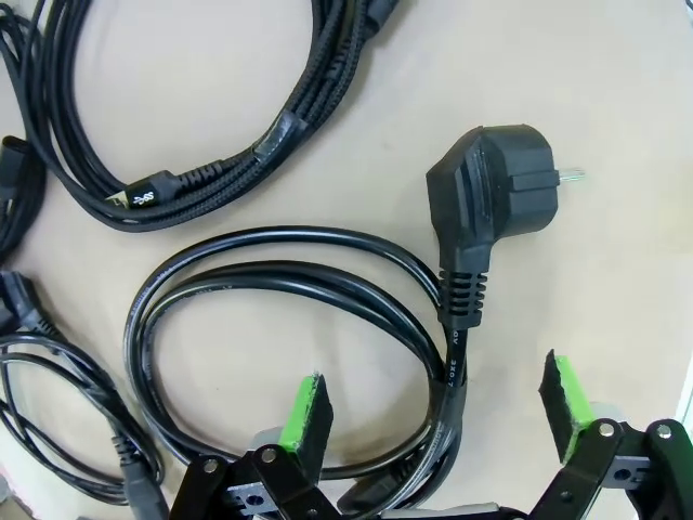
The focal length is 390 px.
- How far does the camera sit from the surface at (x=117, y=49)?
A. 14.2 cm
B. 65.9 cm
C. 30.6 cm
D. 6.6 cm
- A. 14.2 cm
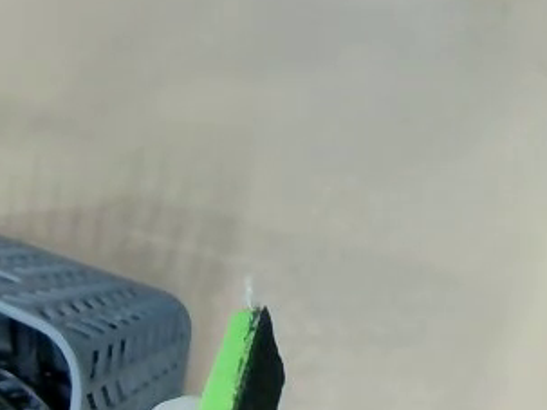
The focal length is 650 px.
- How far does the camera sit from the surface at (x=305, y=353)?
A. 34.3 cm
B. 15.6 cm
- A. 34.3 cm
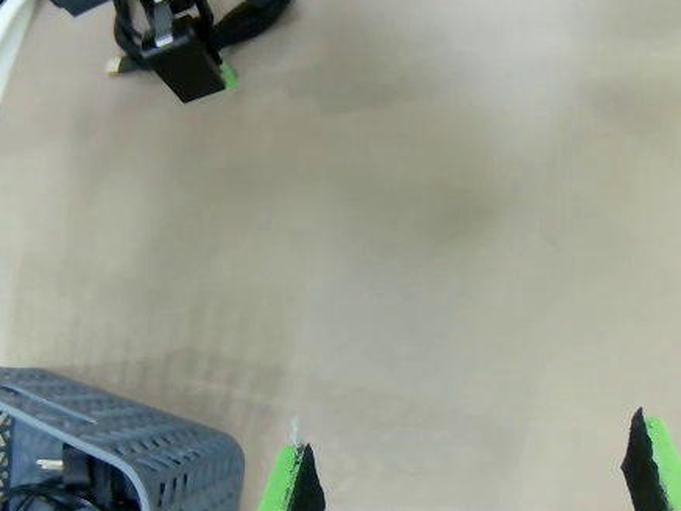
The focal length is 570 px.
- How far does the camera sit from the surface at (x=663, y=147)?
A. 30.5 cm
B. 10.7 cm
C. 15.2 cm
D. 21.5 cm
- A. 30.5 cm
